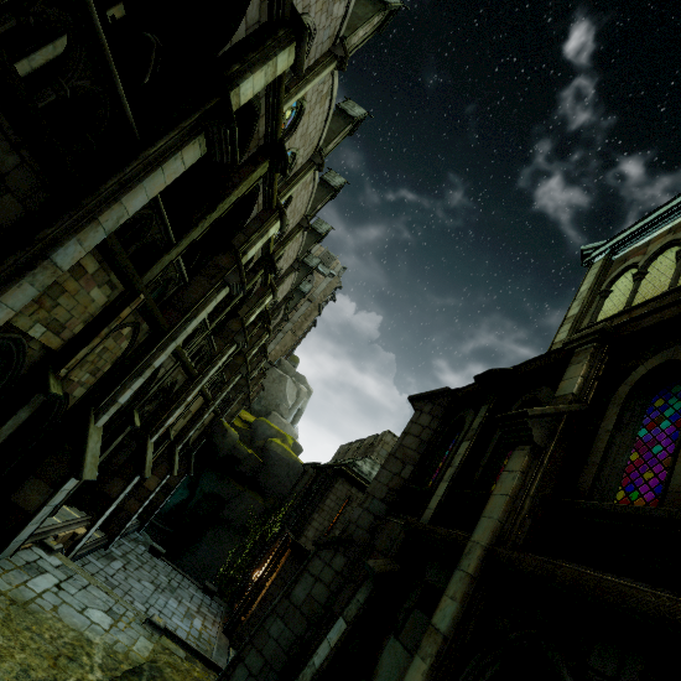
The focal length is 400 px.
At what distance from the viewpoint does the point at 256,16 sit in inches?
301

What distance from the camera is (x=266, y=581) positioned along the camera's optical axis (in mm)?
20502

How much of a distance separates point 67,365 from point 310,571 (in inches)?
268

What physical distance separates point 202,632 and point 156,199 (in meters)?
19.7

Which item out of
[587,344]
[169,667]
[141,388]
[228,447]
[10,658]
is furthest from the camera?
[228,447]

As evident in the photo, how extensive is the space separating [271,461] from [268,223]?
2496 cm

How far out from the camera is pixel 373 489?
929cm

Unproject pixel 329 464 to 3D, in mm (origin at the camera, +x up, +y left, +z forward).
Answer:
(-7331, 634, 23022)

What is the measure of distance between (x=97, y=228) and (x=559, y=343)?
387 inches

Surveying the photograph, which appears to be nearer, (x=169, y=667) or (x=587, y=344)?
(x=587, y=344)

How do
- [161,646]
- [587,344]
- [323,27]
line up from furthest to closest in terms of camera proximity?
[323,27] → [161,646] → [587,344]

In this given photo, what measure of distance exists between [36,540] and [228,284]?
29.7 ft

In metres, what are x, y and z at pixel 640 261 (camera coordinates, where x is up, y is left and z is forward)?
(1.77, -6.83, 8.98)

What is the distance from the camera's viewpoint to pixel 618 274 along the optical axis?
31.4 feet

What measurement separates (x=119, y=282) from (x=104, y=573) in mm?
15505

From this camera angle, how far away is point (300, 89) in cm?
1573

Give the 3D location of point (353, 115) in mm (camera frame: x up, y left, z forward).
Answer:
(12954, -740, 23312)

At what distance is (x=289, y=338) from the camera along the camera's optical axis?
47592 mm

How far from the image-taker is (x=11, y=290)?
5.61m

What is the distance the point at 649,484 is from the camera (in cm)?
908

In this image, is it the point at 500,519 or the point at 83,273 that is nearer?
the point at 500,519

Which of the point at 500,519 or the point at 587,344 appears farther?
the point at 587,344

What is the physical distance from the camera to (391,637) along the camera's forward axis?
5434 mm
